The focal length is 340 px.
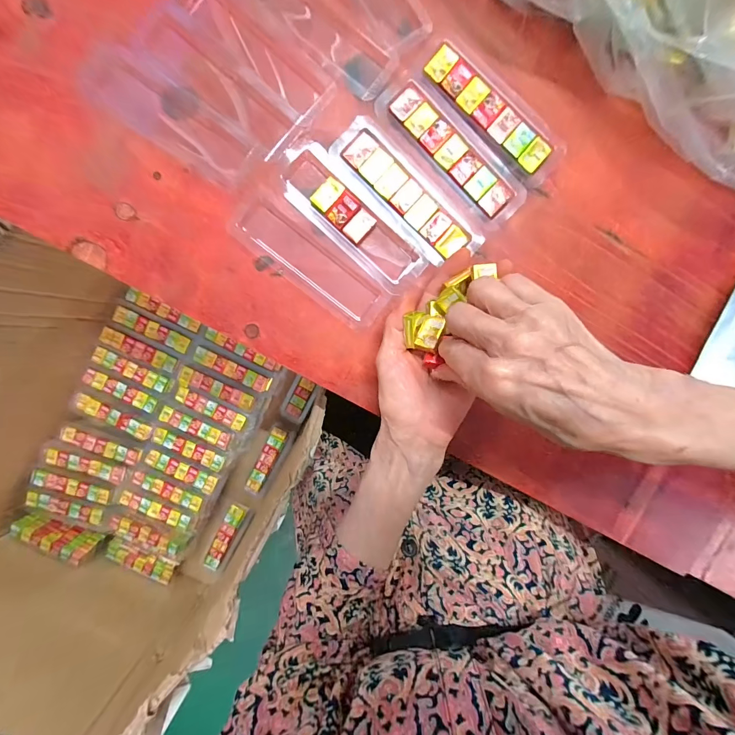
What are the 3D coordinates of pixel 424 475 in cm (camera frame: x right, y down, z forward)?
(4.4, 8.3, 26.4)

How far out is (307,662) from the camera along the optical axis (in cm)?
26.1

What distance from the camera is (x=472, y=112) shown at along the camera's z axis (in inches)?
10.80

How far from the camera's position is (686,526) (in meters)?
0.329

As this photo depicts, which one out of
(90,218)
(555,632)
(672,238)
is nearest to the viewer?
(555,632)

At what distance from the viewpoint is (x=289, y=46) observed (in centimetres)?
26.8

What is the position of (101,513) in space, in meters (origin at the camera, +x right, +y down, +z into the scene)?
(-0.445, 0.245, 0.578)

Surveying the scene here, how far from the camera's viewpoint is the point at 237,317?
28.6 centimetres

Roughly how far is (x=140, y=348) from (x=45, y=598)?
41.5cm

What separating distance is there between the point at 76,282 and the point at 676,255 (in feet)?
2.248

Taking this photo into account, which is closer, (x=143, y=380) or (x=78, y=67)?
(x=78, y=67)

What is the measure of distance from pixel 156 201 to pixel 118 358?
388 mm

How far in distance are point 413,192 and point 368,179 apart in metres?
0.037

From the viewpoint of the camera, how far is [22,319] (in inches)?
17.52

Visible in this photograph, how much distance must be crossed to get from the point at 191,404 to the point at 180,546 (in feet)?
0.790

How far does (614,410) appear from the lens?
175mm

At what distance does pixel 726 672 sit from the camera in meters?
0.176

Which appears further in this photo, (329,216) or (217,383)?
(217,383)

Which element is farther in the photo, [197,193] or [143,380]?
[143,380]

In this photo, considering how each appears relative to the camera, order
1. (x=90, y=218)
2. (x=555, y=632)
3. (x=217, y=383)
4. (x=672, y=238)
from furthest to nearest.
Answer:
(x=217, y=383)
(x=672, y=238)
(x=90, y=218)
(x=555, y=632)

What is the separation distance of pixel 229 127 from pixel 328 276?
0.137m

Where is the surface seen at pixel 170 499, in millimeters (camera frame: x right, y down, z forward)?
(-328, 220, 574)

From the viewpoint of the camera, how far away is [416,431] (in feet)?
0.829
